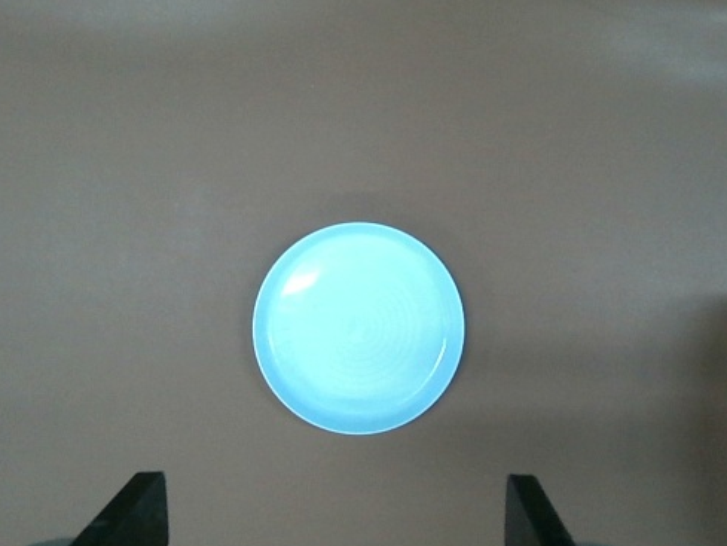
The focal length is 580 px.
Width of the blue plate greater than 130 mm? yep
Distance of the blue plate from the lens? Use millimeters. Just the number. 519
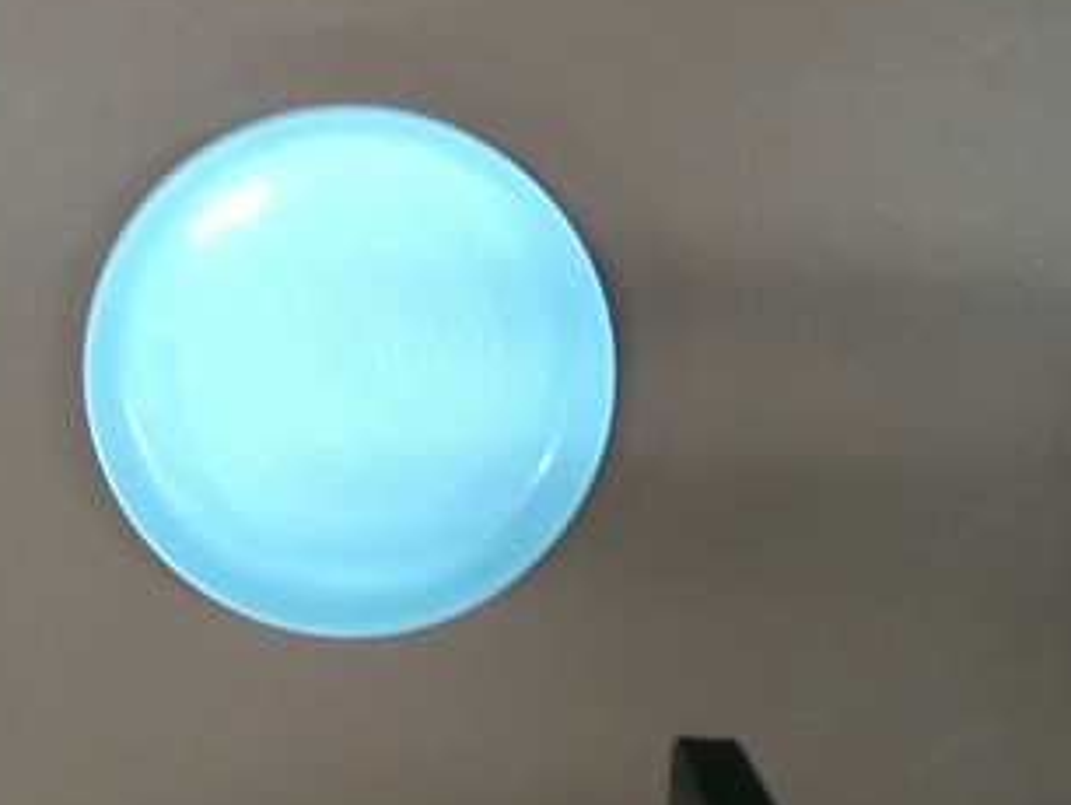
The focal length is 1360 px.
Width of the plain pale blue plate greater than 130 mm? yep
Distance of the plain pale blue plate from the lens? Use millimeters. Just the number. 488
